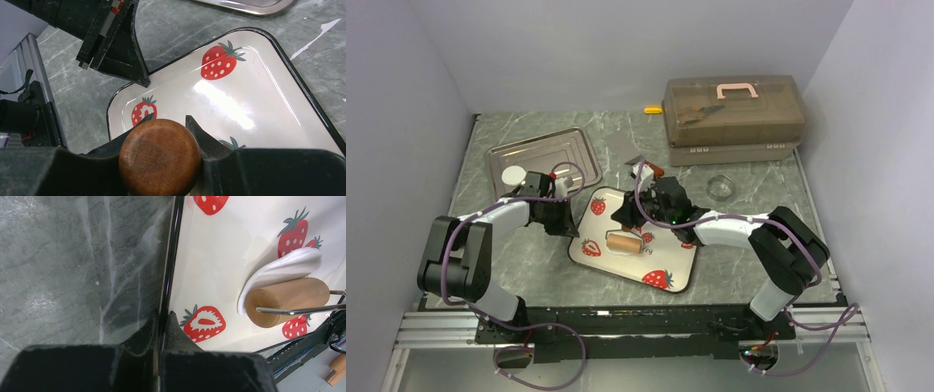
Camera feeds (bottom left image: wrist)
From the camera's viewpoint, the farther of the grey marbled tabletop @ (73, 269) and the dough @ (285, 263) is the dough.
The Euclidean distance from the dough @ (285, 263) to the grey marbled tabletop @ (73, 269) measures 201 mm.
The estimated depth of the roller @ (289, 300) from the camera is 174 mm.
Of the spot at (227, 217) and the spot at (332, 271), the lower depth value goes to the spot at (227, 217).
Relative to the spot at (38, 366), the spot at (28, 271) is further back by 68 mm.
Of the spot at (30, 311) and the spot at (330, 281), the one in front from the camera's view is the spot at (30, 311).
